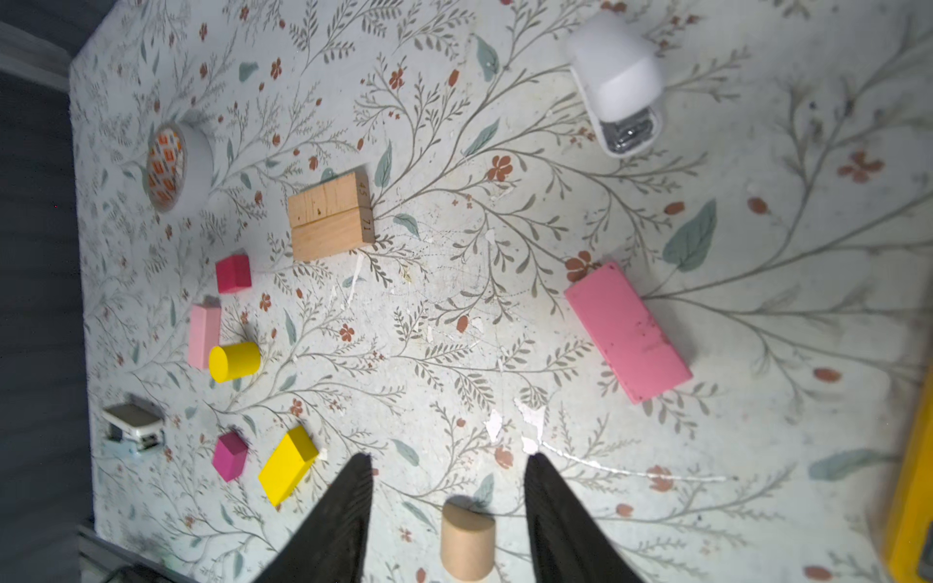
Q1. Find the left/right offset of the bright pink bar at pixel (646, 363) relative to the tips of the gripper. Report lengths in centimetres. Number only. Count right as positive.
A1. +9.3

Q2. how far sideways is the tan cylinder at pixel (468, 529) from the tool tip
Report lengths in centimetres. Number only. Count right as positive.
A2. +1.2

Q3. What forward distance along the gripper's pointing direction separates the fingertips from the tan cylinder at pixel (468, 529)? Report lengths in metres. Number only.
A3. 0.051

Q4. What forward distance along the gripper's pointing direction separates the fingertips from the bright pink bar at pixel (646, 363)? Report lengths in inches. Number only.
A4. 2.3

